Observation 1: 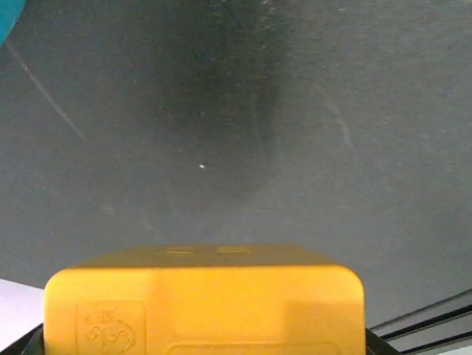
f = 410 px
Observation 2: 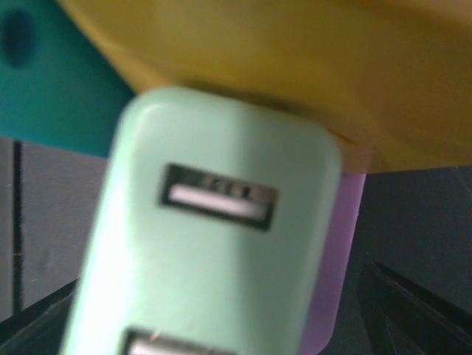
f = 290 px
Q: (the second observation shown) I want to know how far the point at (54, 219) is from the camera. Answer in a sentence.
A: The z-distance from the camera to the point at (54, 219) is 4 in.
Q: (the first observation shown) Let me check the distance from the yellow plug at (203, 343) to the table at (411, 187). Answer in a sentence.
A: The table at (411, 187) lies at a distance from the yellow plug at (203, 343) of about 4 in.
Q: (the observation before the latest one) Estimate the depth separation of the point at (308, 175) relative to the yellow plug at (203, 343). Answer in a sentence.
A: The range offset of the point at (308, 175) beyond the yellow plug at (203, 343) is 3 in.
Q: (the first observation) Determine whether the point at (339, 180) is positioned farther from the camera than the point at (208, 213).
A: nope
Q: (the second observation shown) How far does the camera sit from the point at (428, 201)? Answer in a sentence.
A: The point at (428, 201) is at a depth of 4 in.
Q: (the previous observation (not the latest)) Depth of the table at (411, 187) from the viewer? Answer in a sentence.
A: The table at (411, 187) sits 6 in from the camera.
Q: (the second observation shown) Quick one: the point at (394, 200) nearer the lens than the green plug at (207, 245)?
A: nope
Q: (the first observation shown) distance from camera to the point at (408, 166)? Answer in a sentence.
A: Measured from the camera, the point at (408, 166) is 5 in away.
